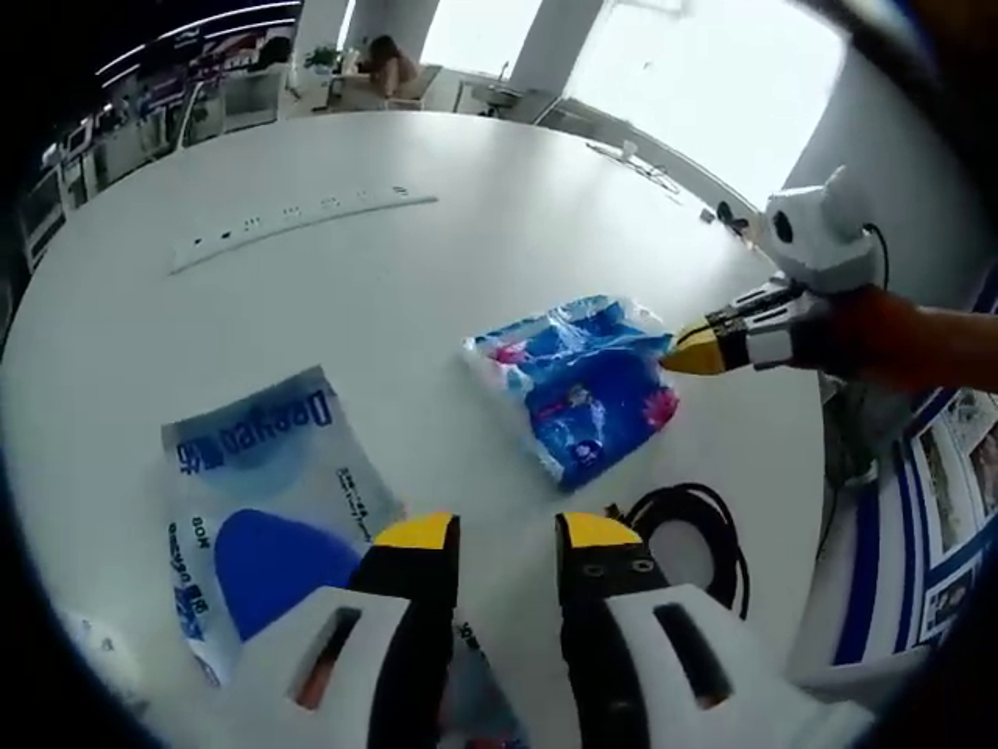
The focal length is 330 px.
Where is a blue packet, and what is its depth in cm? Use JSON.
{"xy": [577, 367], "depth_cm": 18.3}
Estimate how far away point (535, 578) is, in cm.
13.2
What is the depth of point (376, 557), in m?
0.073
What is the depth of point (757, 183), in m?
1.361
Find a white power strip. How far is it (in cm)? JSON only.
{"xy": [247, 230], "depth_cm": 21.0}
